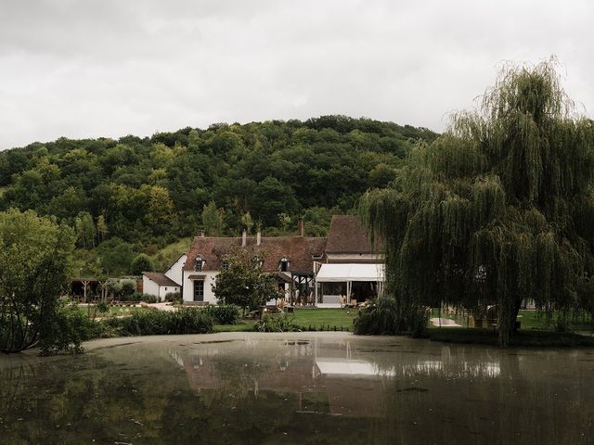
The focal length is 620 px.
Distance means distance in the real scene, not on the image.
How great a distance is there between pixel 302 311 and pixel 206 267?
556 inches

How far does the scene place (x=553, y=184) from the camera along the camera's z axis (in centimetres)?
1980

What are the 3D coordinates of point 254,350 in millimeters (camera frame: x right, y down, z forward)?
(-1298, 3952, 19062)

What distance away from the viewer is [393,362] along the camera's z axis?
53.5 feet

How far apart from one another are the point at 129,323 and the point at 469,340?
41.6 ft

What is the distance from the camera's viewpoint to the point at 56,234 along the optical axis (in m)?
18.5

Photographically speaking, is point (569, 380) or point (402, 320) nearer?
point (569, 380)

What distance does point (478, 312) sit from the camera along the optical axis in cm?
2066

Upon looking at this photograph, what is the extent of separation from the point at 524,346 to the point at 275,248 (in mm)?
30210

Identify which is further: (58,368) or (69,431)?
(58,368)

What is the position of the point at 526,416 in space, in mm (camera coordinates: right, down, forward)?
(3632, 3074, 9805)

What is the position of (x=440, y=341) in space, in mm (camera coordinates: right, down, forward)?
(4972, 4135, 21500)

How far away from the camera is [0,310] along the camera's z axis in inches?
712

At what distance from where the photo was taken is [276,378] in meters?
13.5

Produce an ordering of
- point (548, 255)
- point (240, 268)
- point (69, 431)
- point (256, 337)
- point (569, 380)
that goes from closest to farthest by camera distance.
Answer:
1. point (69, 431)
2. point (569, 380)
3. point (548, 255)
4. point (256, 337)
5. point (240, 268)

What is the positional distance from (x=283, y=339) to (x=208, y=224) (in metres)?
56.6

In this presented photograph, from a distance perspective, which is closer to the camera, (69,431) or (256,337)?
(69,431)

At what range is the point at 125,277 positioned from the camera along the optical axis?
5638 cm

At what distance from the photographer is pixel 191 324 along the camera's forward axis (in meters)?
25.1

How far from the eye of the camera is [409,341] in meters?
21.6

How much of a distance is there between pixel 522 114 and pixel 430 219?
4698mm

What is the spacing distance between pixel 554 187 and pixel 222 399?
44.8ft

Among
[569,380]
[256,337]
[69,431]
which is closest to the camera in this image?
[69,431]
